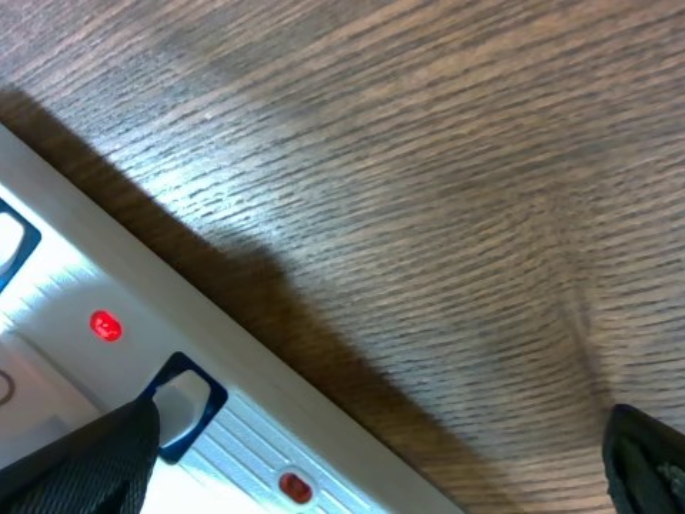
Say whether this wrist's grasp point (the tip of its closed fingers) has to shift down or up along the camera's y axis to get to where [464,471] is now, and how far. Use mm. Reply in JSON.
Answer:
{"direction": "down", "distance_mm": 17}

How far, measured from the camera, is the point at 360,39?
3.69 inches

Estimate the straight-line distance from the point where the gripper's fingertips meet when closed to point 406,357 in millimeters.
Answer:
18

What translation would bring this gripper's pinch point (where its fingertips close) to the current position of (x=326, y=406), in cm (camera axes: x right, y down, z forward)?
(-1.2, 0.0, 1.3)

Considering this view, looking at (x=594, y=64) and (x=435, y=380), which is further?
(x=435, y=380)

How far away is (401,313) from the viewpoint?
0.105 meters

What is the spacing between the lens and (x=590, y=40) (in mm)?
80

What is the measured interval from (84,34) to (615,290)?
0.434 feet

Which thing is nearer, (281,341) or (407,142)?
(407,142)

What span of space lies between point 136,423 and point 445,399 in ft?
0.212

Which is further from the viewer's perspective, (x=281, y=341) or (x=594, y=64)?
(x=281, y=341)

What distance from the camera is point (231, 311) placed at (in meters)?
0.119

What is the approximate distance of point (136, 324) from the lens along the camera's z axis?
4.02 inches

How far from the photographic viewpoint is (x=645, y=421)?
78 millimetres

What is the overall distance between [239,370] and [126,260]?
36 millimetres

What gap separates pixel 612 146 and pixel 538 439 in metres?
0.065

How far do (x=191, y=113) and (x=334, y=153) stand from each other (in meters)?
0.036

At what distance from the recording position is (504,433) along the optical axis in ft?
0.340

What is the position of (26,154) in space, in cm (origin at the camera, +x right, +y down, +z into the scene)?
(-7.7, -2.5, 11.9)

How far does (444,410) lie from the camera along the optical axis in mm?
107

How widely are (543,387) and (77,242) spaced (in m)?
0.106

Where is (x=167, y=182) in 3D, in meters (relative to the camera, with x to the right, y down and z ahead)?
(-0.042, -0.018, 0.116)

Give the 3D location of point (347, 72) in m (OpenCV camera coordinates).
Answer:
(0.001, -0.038, 0.096)

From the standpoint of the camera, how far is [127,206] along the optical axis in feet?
0.398

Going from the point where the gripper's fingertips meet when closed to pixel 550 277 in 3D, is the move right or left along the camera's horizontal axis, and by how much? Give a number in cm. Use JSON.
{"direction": "right", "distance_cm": 3.5}
